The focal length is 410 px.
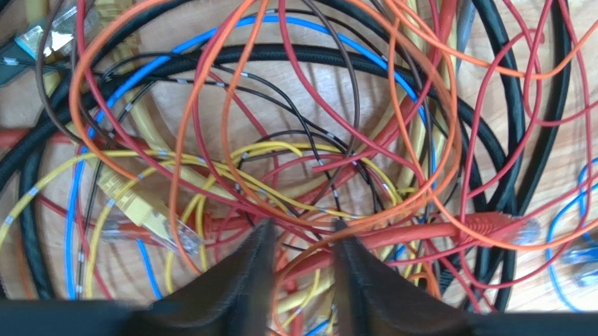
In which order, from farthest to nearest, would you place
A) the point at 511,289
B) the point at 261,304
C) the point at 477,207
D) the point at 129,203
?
the point at 511,289 → the point at 477,207 → the point at 129,203 → the point at 261,304

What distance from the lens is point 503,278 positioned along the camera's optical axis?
0.201m

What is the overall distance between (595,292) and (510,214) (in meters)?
0.110

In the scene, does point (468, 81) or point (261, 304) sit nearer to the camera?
point (261, 304)

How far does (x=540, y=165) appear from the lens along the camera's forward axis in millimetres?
201

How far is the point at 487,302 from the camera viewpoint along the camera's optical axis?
0.209 metres

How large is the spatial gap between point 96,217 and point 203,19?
0.295 feet

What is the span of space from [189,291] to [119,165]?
8.1cm

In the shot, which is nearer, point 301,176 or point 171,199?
point 171,199

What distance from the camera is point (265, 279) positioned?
11.1cm

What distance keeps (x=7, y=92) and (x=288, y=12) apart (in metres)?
0.106

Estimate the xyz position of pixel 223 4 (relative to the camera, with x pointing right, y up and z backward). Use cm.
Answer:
(-2.9, 6.2, -15.6)

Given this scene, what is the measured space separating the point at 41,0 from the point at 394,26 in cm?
12.3

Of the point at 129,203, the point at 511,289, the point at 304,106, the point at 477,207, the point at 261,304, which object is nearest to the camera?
the point at 261,304

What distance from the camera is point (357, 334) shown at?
0.250ft

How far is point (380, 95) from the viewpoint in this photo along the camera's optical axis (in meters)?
0.177

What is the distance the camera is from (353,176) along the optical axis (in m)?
0.179

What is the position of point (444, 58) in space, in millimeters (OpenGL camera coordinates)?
(60, 45, -169)

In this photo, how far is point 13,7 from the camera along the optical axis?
0.470ft

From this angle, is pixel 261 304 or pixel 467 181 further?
pixel 467 181

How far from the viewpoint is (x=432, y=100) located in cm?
17.3

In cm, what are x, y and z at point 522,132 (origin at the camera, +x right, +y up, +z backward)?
(9.1, 1.5, -16.5)

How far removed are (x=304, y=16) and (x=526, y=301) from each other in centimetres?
20.0
